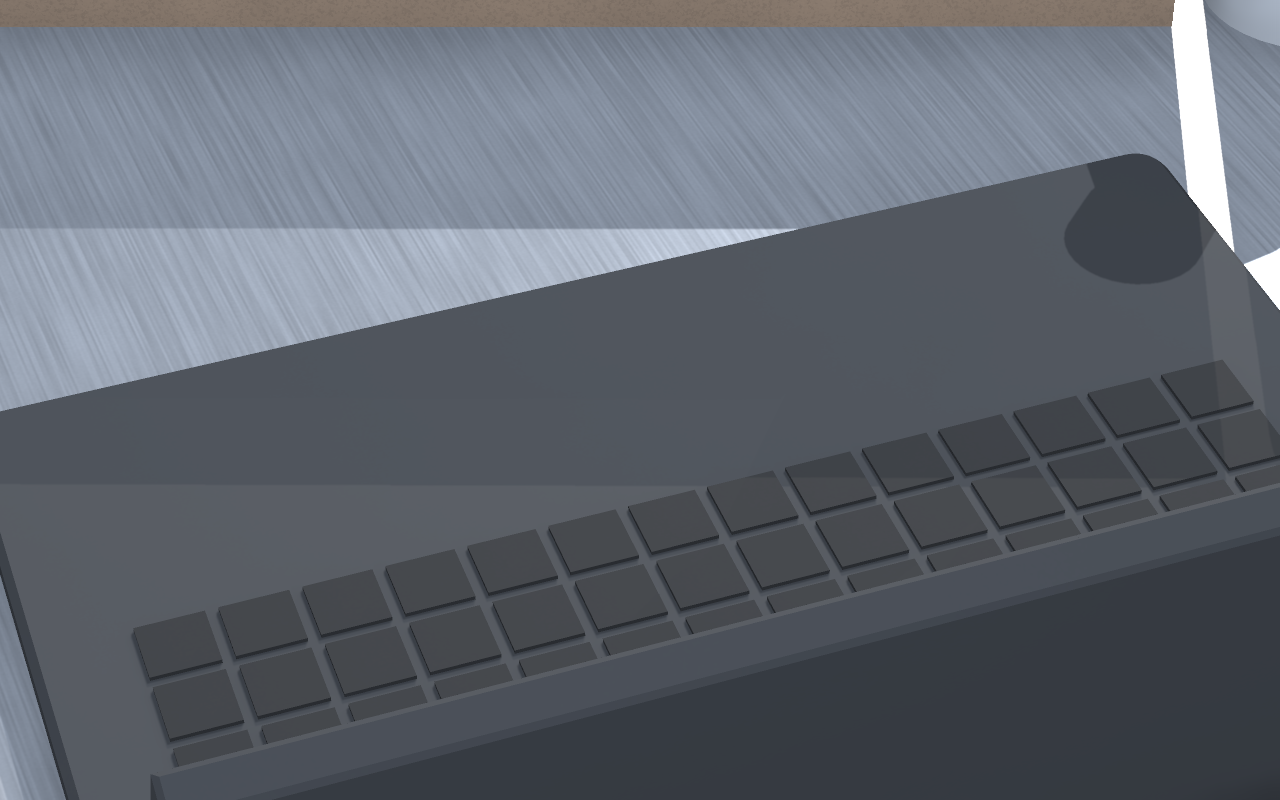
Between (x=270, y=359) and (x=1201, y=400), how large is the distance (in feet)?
0.723

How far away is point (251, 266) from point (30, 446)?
0.093m

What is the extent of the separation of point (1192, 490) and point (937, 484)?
2.26 inches

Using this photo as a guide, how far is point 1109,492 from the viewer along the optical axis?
745 millimetres

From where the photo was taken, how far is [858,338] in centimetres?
78.9

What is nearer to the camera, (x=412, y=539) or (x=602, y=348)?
(x=412, y=539)

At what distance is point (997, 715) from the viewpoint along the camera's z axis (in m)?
0.539

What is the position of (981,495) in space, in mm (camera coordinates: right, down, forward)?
(77, 22, 745)

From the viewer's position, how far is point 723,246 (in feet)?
2.680

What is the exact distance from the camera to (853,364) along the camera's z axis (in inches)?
30.78

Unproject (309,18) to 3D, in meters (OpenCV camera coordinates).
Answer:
(-0.091, -0.106, 0.911)

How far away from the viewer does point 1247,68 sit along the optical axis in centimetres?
89.2

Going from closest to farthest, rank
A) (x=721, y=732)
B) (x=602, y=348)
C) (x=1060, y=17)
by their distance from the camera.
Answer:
(x=721, y=732), (x=602, y=348), (x=1060, y=17)

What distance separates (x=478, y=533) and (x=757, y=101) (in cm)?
19.4

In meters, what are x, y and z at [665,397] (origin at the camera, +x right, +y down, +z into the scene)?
(0.006, -0.001, 0.774)

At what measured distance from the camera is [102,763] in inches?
27.06

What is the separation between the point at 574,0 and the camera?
906mm

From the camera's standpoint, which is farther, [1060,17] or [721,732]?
[1060,17]

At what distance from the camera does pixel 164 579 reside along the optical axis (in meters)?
0.729

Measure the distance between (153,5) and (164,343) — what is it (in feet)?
0.455

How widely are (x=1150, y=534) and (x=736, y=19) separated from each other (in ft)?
1.445

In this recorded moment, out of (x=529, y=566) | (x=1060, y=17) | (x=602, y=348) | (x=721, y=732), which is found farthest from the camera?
(x=1060, y=17)

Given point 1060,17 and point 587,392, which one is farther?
point 1060,17
